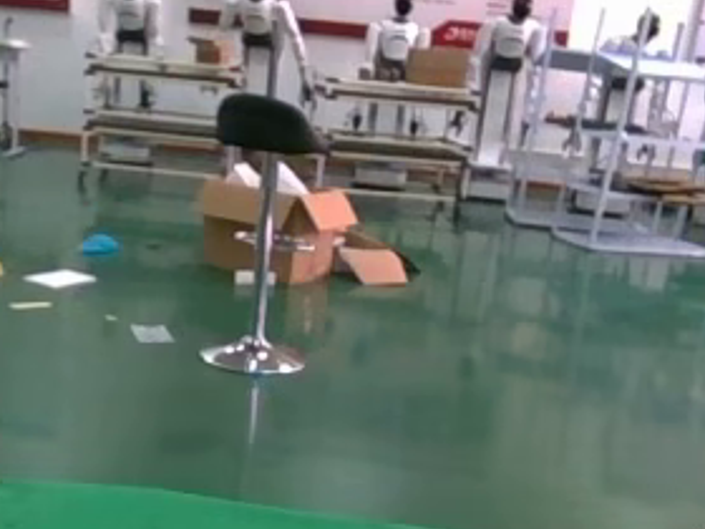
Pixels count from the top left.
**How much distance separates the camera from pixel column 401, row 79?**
561 centimeters.

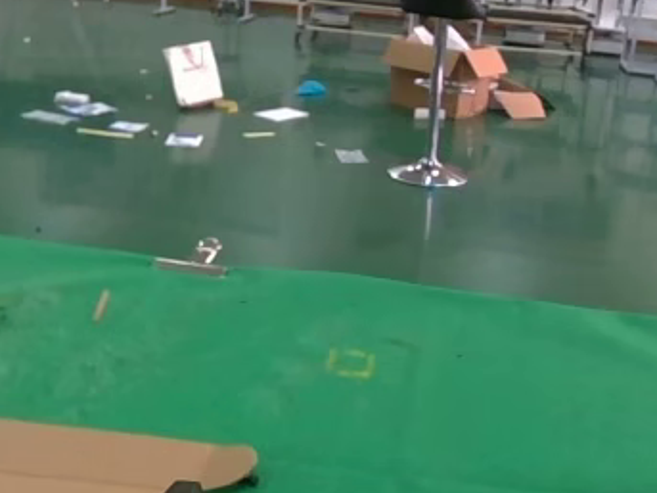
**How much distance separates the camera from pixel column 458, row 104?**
410 centimeters.

